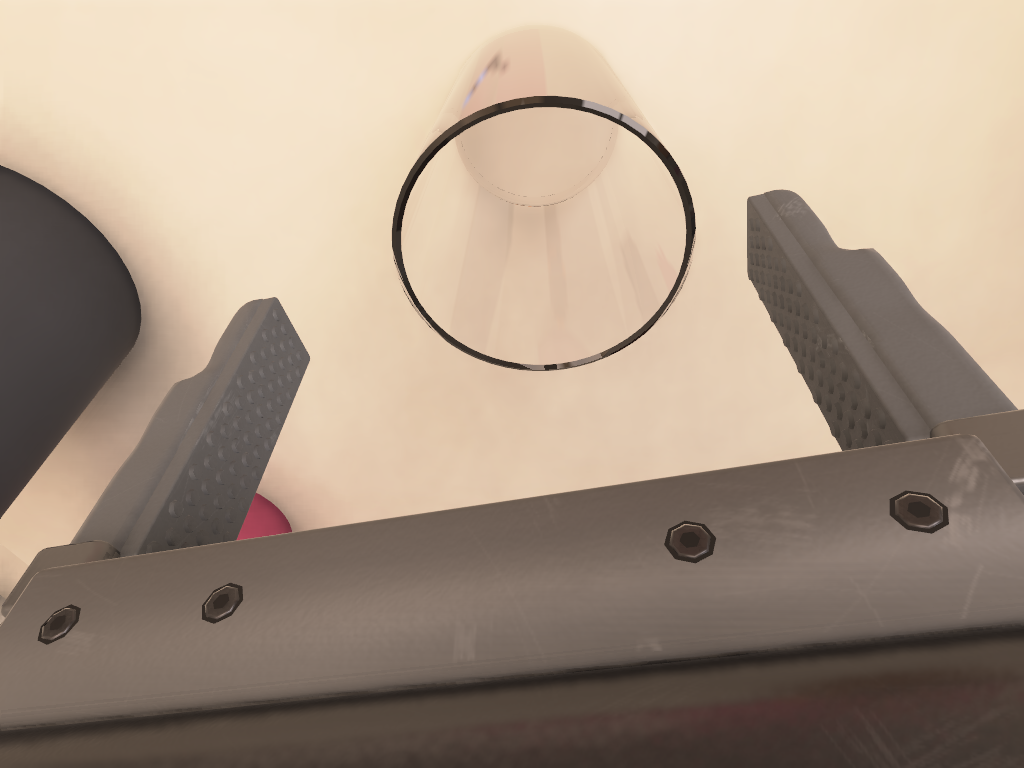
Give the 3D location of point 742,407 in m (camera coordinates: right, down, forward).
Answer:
(0.105, 0.011, 0.290)

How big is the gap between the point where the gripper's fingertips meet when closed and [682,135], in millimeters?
101

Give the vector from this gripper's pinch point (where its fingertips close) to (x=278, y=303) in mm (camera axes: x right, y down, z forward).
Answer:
(-56, 4, 3)

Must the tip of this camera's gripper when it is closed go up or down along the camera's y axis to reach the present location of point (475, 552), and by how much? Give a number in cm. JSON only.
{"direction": "down", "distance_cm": 4.2}

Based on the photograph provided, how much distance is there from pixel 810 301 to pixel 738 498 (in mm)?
58

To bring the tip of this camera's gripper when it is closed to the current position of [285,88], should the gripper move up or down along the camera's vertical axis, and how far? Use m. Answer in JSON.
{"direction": "up", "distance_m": 0.070}

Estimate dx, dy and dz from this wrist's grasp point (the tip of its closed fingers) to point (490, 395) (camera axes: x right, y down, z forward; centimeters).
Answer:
(-0.9, 2.9, 13.4)

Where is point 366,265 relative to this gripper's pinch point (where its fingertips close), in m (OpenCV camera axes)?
(-0.055, -0.022, 0.092)

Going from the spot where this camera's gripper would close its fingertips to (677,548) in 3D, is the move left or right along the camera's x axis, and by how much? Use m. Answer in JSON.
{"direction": "right", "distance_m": 0.017}

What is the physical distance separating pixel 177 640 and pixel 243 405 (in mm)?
71

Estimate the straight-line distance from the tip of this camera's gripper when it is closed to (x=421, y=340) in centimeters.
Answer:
12.0

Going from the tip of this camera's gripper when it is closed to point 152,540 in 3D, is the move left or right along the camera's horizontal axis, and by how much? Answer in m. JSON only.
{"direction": "left", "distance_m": 0.057}

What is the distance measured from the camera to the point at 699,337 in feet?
0.868

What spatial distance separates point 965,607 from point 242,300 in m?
0.255

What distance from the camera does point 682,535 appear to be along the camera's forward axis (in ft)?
0.204

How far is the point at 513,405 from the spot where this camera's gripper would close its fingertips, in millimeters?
142

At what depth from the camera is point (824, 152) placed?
0.215 metres

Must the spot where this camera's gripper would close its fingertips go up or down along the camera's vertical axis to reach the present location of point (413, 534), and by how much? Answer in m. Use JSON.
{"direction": "down", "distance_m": 0.041}

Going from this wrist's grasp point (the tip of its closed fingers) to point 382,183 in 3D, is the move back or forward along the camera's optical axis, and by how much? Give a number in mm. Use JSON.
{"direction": "forward", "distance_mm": 70}

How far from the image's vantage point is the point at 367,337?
0.266 metres
